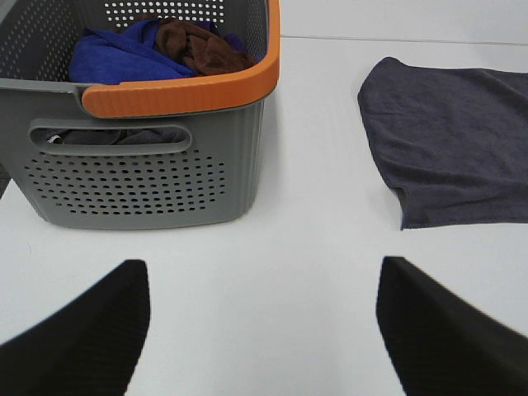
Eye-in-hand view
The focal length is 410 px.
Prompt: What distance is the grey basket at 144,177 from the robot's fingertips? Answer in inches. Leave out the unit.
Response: 10.2

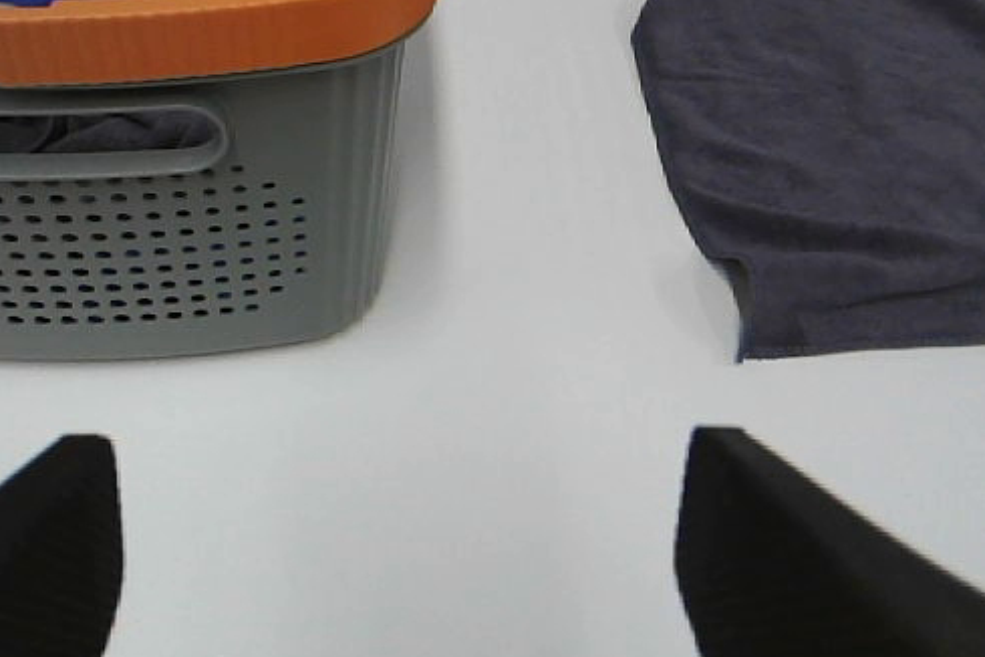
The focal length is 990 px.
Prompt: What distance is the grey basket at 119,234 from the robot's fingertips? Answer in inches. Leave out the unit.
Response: 10.2

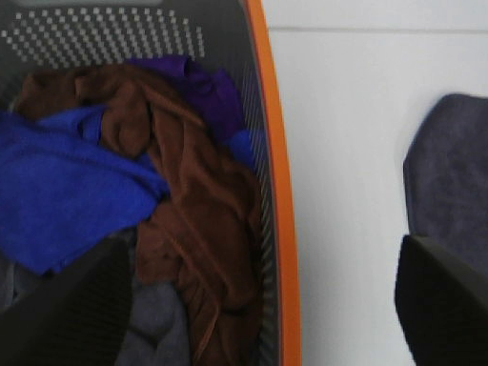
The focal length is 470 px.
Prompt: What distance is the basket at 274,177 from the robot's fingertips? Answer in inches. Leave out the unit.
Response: 6.1

